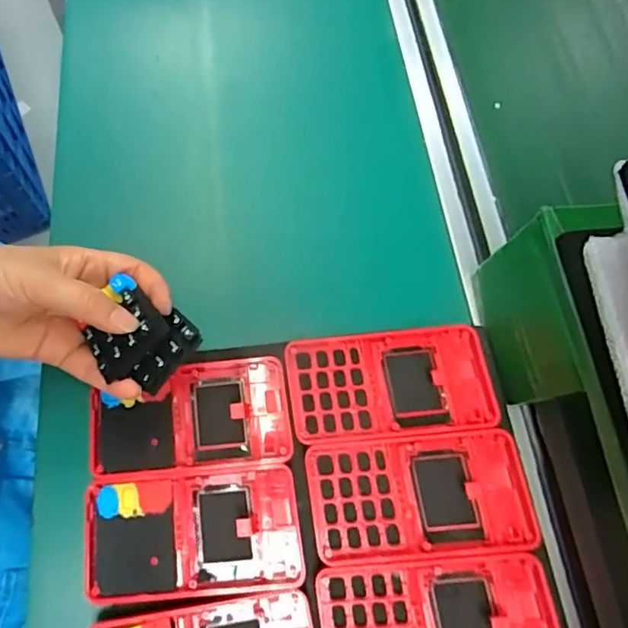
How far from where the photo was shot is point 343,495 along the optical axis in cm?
34.9

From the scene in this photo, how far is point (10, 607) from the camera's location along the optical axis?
1.125 feet

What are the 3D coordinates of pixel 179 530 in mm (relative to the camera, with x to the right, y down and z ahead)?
(-82, 122, 328)

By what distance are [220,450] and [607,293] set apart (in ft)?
0.734

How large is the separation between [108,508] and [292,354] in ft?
0.471

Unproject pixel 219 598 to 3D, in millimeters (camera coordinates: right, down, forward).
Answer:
(-56, 151, 319)

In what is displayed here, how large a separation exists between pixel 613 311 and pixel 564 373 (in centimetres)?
5.8

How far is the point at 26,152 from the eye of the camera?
108.8 centimetres

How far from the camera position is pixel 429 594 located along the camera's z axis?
0.345 m

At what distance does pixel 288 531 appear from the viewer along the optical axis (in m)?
0.338

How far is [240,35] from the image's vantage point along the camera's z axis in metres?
0.498

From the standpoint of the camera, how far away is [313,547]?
336 millimetres

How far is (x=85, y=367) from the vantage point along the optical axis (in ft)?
1.024

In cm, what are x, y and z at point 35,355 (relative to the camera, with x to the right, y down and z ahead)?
(-16.9, 2.5, 30.7)

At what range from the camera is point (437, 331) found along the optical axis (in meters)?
0.376

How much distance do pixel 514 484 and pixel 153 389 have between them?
0.219 m

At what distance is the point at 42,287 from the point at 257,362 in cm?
14.1

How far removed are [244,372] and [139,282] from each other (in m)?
0.088
